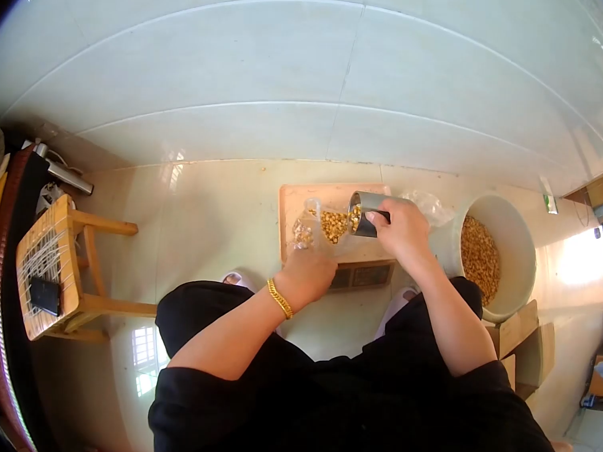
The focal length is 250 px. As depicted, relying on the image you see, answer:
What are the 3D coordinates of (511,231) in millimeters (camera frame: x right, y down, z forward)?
(616, 13, 529)

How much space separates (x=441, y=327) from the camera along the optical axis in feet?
0.961

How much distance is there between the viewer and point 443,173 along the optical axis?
88.9 centimetres

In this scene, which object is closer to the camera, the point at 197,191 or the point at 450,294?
the point at 450,294

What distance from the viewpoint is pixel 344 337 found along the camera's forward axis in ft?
2.258

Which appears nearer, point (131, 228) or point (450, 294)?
point (450, 294)

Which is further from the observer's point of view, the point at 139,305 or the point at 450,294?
the point at 139,305

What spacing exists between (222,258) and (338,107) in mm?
569

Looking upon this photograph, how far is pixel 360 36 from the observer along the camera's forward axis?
374mm

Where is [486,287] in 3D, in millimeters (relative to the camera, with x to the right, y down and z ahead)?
(546, 181, 562)

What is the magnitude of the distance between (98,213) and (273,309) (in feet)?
3.232

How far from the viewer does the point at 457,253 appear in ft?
1.531

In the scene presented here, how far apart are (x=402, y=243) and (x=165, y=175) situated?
83.0cm

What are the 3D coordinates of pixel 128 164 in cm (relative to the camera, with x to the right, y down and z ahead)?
(-70.0, -24.8, 79.3)

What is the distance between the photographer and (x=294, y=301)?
0.299 m

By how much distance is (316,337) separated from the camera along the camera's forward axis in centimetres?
68.3

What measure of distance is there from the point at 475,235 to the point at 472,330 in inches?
18.38

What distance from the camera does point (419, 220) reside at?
34.0 cm

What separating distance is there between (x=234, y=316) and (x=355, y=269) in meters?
0.468

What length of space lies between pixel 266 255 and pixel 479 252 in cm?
67.8

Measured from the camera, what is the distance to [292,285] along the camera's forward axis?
311 millimetres
